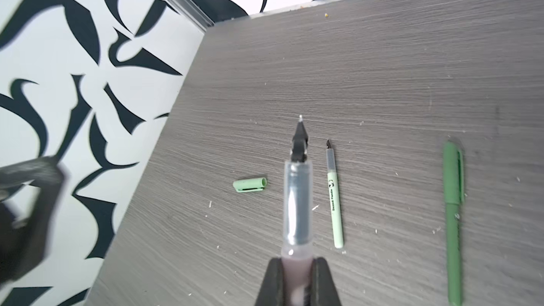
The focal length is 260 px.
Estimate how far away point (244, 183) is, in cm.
38.7
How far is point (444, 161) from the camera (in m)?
0.261
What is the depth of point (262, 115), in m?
0.441
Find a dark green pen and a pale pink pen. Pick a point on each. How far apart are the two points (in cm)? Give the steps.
Dark green pen: pixel (451, 152), depth ≈ 26.0 cm
Pale pink pen: pixel (296, 254), depth ≈ 8.8 cm
Difference in the image plane ≈ 15.9 cm
Depth difference = 26.0 - 8.8 = 17.2 cm
Total distance = sqrt(difference in the image plane^2 + depth difference^2) = sqrt(15.9^2 + 17.2^2) = 23.4 cm
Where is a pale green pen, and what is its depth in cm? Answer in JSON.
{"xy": [337, 225], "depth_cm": 29.3}
